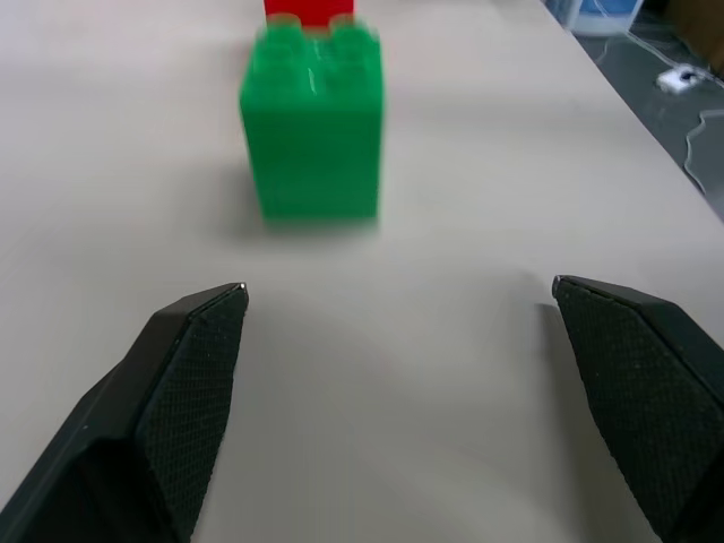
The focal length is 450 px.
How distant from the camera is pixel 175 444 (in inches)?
2.47

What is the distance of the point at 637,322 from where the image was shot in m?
0.070

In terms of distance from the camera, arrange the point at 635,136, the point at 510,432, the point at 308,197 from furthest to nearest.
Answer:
the point at 635,136 > the point at 308,197 > the point at 510,432

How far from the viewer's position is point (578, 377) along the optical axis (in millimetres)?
94

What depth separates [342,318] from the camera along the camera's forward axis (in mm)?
101

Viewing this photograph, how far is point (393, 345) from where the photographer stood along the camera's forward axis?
0.097 meters

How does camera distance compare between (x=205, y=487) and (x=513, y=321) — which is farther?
(x=513, y=321)

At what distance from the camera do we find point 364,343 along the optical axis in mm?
97

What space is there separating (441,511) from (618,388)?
0.121 ft

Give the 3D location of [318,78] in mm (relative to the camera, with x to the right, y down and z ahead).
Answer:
(-9, -43, 98)

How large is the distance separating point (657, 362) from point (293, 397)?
0.063 m

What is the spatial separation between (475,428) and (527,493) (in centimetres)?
1.4

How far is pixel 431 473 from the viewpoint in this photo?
8.1cm

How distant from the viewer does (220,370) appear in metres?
0.082

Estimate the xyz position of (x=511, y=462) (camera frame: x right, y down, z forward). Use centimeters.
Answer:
(2.8, 3.5, 8.3)

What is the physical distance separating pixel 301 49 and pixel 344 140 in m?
0.026

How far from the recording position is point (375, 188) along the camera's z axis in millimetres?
111

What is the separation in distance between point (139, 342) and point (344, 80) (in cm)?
6.5

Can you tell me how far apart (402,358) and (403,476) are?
2.4 centimetres

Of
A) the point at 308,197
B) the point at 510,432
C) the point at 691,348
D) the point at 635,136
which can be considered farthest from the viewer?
the point at 635,136

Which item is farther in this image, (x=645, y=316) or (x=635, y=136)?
(x=635, y=136)

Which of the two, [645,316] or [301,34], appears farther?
[301,34]

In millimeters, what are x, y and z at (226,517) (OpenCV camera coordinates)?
(-23, 42, 75)
